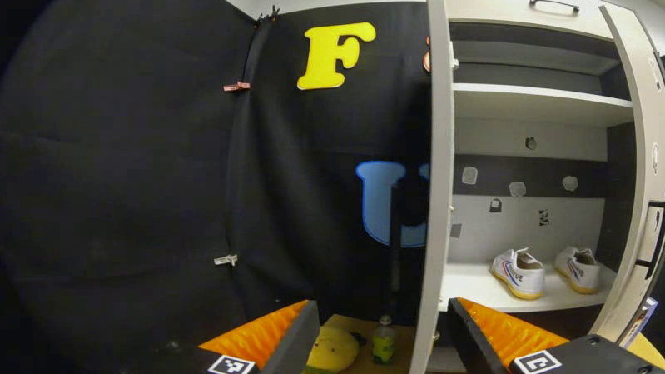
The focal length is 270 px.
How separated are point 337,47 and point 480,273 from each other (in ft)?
3.225

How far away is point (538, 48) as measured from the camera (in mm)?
380

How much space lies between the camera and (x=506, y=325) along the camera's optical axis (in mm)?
89

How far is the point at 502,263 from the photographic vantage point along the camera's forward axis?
0.501 metres

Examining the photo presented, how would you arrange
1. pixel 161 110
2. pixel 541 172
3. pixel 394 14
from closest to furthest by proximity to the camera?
pixel 541 172, pixel 161 110, pixel 394 14

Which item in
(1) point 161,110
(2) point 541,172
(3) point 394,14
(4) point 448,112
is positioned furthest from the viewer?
(3) point 394,14

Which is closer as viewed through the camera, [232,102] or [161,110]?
[161,110]

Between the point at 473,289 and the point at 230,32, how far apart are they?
1239mm

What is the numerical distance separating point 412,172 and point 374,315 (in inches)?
25.14

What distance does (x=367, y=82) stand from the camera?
0.866 m

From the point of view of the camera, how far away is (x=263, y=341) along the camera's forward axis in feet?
0.326

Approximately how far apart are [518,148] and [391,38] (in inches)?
25.25

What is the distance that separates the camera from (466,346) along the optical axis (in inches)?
3.64

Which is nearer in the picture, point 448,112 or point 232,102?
point 448,112

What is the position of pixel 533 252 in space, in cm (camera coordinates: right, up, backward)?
(54.2, -21.7, -55.8)

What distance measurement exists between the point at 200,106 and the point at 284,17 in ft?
2.037

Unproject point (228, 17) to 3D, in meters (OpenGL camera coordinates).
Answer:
(-0.460, 0.752, -0.806)

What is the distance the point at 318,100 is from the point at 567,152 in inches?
33.12

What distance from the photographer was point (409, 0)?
79.1 centimetres

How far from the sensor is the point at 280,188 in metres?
0.928

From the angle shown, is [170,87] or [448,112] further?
[170,87]

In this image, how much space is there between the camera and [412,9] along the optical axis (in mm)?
779

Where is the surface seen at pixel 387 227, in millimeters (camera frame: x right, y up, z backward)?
(185, -160, -885)
